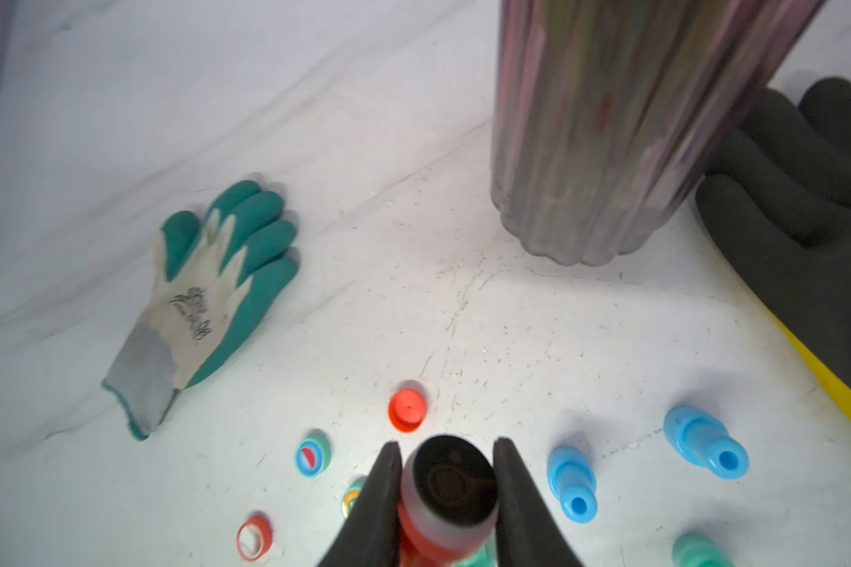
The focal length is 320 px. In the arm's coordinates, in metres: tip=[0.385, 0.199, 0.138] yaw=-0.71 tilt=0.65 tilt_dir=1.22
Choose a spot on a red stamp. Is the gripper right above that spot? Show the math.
Red stamp: pixel (448, 511)
Spot straight below the gripper: (447, 457)
Gap right in the picture ≈ 0.007 m
Gap up in the picture ≈ -0.002 m
Picture right, in the arm's axes = (cos(yaw), sin(yaw)) = (cos(-0.71), sin(-0.71)) = (0.758, -0.652)
Picture up, in the arm's axes = (-sin(yaw), cos(yaw)) = (0.652, 0.758)
Move = gap right * picture right + gap up * picture up = 0.007 * (0.758, -0.652) + (-0.002) * (0.652, 0.758) = (0.004, -0.006) m
Target = tip + move = (0.385, 0.199) + (0.004, -0.006) = (0.389, 0.193) m
Length of the move = sqrt(0.004^2 + (-0.006)^2) = 0.007 m
Lined up (within 0.02 m)? 0.007 < 0.02, so yes
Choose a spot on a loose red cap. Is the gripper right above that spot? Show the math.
Loose red cap: pixel (406, 410)
Spot straight below the gripper: (447, 457)
Gap right in the picture ≈ -0.062 m
Gap up in the picture ≈ -0.019 m, after correcting for the viewing angle (in raw pixels, the point is above the landing spot)
Picture right, in the arm's axes = (cos(yaw), sin(yaw)) = (cos(-0.71), sin(-0.71)) = (0.758, -0.652)
Picture up, in the arm's axes = (-sin(yaw), cos(yaw)) = (0.652, 0.758)
Move = gap right * picture right + gap up * picture up = -0.062 * (0.758, -0.652) + (-0.019) * (0.652, 0.758) = (-0.059, 0.026) m
Target = tip + move = (0.385, 0.199) + (-0.059, 0.026) = (0.326, 0.225) m
Length of the move = sqrt((-0.059)^2 + 0.026^2) = 0.064 m
Lined up (within 0.02 m)? 0.064 >= 0.02, so no
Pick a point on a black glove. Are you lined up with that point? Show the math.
Black glove: pixel (808, 221)
Spot straight below the gripper: (447, 457)
Gap right in the picture ≈ 0.162 m
Gap up in the picture ≈ 0.085 m
Picture right, in the arm's axes = (cos(yaw), sin(yaw)) = (cos(-0.71), sin(-0.71)) = (0.758, -0.652)
Picture up, in the arm's axes = (-sin(yaw), cos(yaw)) = (0.652, 0.758)
Move = gap right * picture right + gap up * picture up = 0.162 * (0.758, -0.652) + 0.085 * (0.652, 0.758) = (0.178, -0.041) m
Target = tip + move = (0.385, 0.199) + (0.178, -0.041) = (0.563, 0.158) m
Length of the move = sqrt(0.178^2 + (-0.041)^2) = 0.183 m
Lined up (within 0.02 m)? 0.183 >= 0.02, so no
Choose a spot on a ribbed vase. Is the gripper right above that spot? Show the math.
Ribbed vase: pixel (610, 147)
Spot straight below the gripper: (447, 457)
Gap right in the picture ≈ 0.049 m
Gap up in the picture ≈ 0.084 m
Picture right, in the arm's axes = (cos(yaw), sin(yaw)) = (cos(-0.71), sin(-0.71)) = (0.758, -0.652)
Picture up, in the arm's axes = (-sin(yaw), cos(yaw)) = (0.652, 0.758)
Move = gap right * picture right + gap up * picture up = 0.049 * (0.758, -0.652) + 0.084 * (0.652, 0.758) = (0.092, 0.032) m
Target = tip + move = (0.385, 0.199) + (0.092, 0.032) = (0.477, 0.231) m
Length of the move = sqrt(0.092^2 + 0.032^2) = 0.097 m
Lined up (within 0.02 m)? 0.097 >= 0.02, so no
